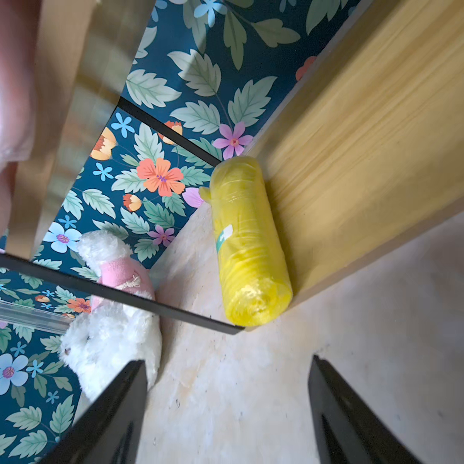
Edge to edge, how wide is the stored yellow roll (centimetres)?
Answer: 4.6
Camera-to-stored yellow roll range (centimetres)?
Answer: 17.1
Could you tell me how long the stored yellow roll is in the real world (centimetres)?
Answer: 13.9
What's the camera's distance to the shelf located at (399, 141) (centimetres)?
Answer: 15.6
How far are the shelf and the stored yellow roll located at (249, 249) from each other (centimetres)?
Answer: 10.8
